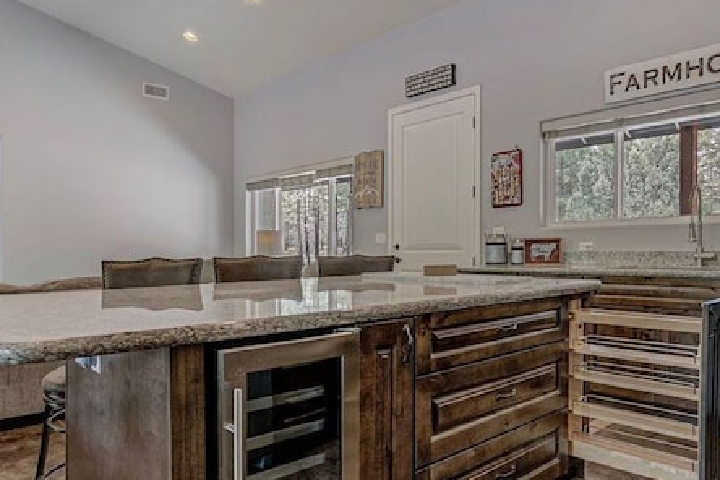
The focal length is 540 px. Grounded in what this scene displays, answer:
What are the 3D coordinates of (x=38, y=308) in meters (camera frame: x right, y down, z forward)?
(-0.85, 0.18, 1.46)

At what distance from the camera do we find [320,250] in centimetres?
655

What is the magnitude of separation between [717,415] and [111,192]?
6.89 meters

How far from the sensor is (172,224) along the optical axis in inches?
295

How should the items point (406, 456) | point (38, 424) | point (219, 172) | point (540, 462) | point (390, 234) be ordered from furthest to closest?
1. point (219, 172)
2. point (390, 234)
3. point (38, 424)
4. point (540, 462)
5. point (406, 456)

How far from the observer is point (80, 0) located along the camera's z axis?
6.16 m

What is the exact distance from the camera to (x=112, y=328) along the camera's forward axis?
3.58ft

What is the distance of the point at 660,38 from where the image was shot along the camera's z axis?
11.8ft

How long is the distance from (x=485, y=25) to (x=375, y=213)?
2148 millimetres

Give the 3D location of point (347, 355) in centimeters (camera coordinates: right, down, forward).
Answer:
(-3, 30, 139)

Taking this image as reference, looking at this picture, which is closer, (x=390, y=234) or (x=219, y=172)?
(x=390, y=234)

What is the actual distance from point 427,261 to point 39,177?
471 cm

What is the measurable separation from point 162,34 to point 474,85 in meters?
3.98

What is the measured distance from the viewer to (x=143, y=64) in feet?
24.0

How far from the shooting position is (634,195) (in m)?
3.86

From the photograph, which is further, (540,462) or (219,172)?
(219,172)

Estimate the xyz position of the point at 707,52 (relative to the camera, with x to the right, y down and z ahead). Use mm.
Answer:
(2230, -1200, 3393)

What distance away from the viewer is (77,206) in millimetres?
6750

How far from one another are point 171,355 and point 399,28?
4929mm

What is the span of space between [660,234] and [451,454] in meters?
2.69

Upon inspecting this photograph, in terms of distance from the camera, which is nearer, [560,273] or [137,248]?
[560,273]

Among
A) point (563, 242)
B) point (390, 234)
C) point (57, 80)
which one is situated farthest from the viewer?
point (57, 80)

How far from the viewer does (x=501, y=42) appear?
4.55m
